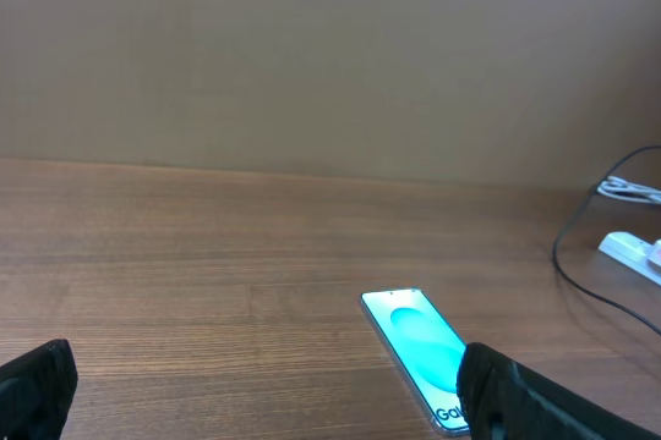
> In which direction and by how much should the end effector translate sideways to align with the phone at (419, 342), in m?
right by 0.126
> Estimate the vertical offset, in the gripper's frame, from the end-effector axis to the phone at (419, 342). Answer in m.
down by 0.171
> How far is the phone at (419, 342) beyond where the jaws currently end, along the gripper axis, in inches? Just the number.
7.4
